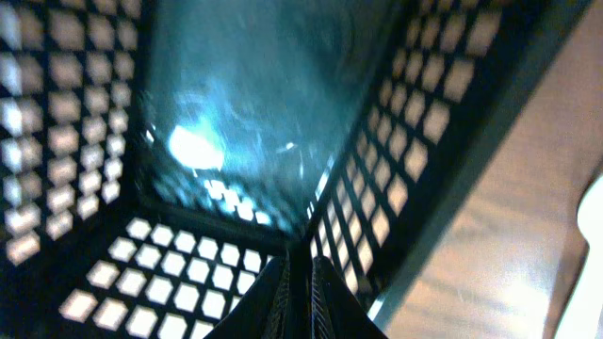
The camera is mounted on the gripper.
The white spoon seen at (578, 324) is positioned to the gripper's right.
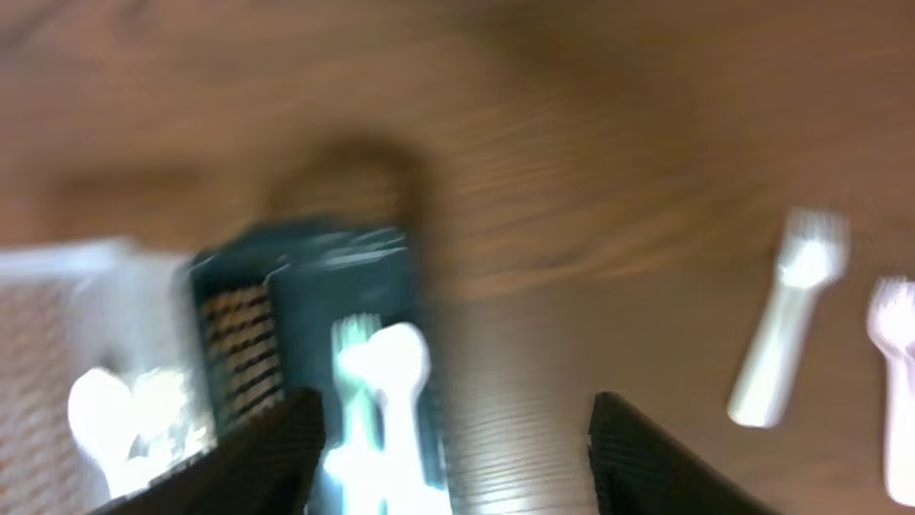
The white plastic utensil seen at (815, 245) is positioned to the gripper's right.
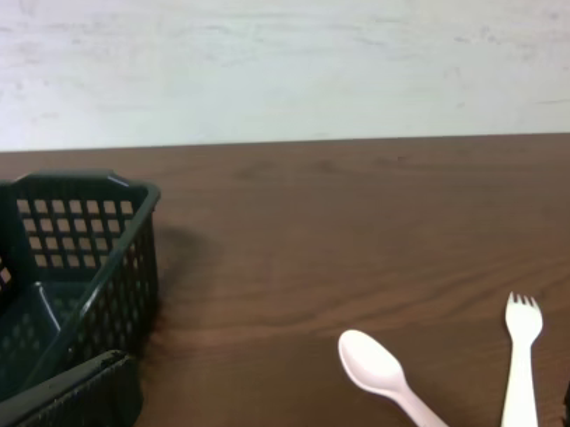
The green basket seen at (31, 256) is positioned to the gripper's left.
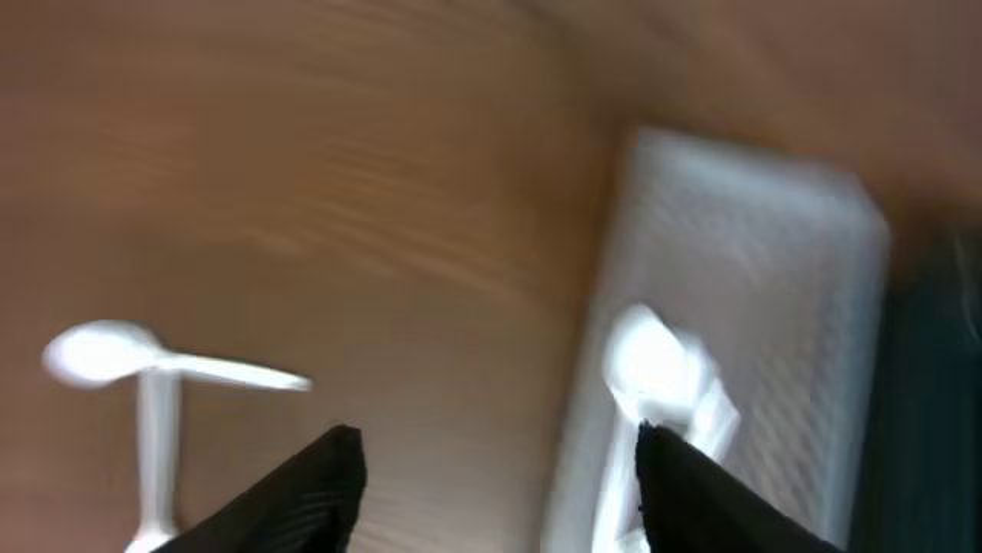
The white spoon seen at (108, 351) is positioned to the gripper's left.
